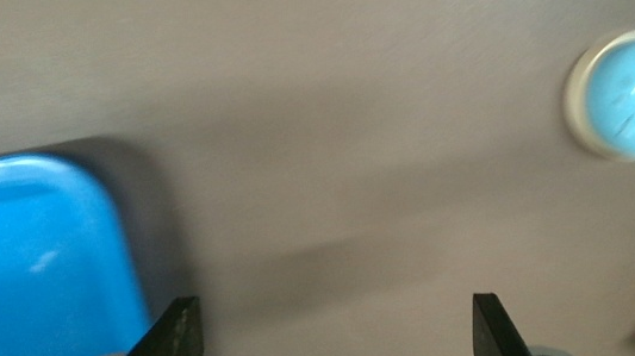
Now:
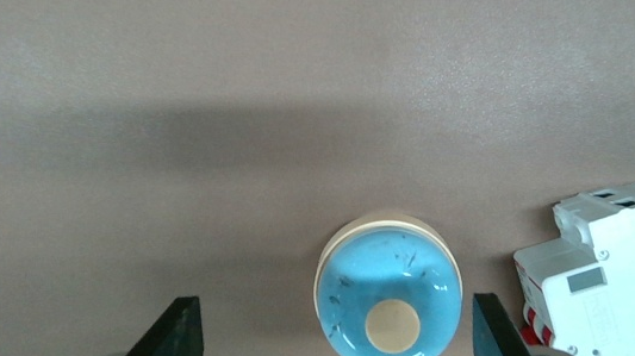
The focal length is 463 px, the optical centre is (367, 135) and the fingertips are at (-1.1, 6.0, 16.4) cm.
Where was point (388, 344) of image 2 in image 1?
out of view
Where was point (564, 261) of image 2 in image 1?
out of view
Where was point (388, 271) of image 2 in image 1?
out of view
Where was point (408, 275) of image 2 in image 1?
out of view
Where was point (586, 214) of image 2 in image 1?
out of view
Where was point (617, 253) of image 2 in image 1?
out of view
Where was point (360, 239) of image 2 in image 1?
[617, 53]
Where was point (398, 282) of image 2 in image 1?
out of view
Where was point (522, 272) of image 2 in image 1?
out of view
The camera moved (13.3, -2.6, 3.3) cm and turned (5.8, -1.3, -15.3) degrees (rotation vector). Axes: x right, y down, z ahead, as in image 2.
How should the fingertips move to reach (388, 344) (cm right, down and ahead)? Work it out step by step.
Match in image 1: out of view, so can't triangulate
Depth ≈ 16.7 cm
Right of the camera = (x - centre x) · depth / focal length = (388 - 367) · 16.7 / 463 = 0.8 cm
Down from the camera = (y - centre y) · depth / focal length = (344 - 135) · 16.7 / 463 = 7.5 cm
From the fingertips = (right, down, depth) - fingertips = (0.8, 7.5, 16.7) - (-1.1, 6.0, 16.4) = (1.9, 1.5, 0.3) cm
Between the fingers? maybe
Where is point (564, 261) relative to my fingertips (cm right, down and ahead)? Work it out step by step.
Match in image 1: out of view, so can't triangulate
Depth ≈ 18.2 cm
Right of the camera = (x - centre x) · depth / focal length = (564 - 367) · 18.2 / 463 = 7.7 cm
Down from the camera = (y - centre y) · depth / focal length = (261 - 135) · 18.2 / 463 = 5.0 cm
From the fingertips = (right, down, depth) - fingertips = (7.7, 5.0, 18.2) - (-1.1, 6.0, 16.4) = (8.8, -1.0, 1.8) cm
Between the fingers? no
